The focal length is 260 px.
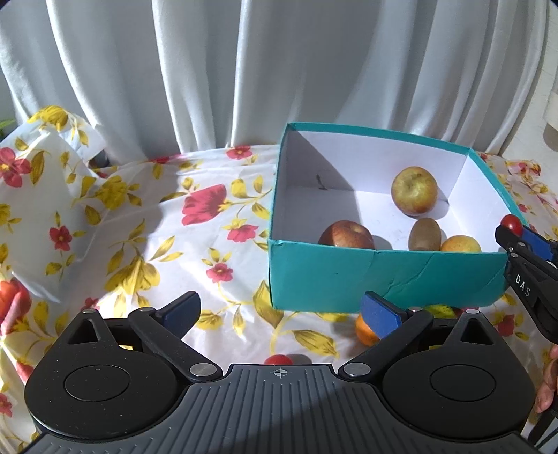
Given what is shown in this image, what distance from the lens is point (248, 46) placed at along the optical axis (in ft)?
1.001

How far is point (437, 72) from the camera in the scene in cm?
36.2

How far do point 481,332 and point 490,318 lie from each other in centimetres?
25.8

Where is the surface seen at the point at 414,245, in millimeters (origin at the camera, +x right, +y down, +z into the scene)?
(164, 18, 286)

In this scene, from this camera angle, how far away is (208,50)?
0.318m

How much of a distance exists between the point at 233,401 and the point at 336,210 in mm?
330

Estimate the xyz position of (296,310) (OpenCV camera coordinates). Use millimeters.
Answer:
(18, 81, 258)

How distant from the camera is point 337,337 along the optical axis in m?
0.239

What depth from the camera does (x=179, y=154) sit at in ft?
1.457

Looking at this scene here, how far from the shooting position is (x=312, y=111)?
0.432 meters

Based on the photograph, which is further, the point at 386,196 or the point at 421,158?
the point at 386,196

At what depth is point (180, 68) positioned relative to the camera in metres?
0.311

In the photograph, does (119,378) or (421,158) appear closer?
(119,378)

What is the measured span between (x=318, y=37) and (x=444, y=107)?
0.306 m

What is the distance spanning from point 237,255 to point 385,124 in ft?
1.284

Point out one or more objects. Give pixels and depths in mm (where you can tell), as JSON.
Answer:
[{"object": "cherry tomato", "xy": [512, 224]}, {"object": "red apple", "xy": [346, 235], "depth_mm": 258}, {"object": "small yellow fruit", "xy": [460, 244], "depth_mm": 248}, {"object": "kiwi", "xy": [424, 235], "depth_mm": 285}, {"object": "yellow-green apple", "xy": [414, 190], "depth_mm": 316}, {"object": "orange", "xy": [366, 332]}]

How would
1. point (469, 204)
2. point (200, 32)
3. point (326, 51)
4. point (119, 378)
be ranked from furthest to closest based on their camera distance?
point (326, 51) → point (469, 204) → point (200, 32) → point (119, 378)

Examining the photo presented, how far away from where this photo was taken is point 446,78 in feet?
1.202
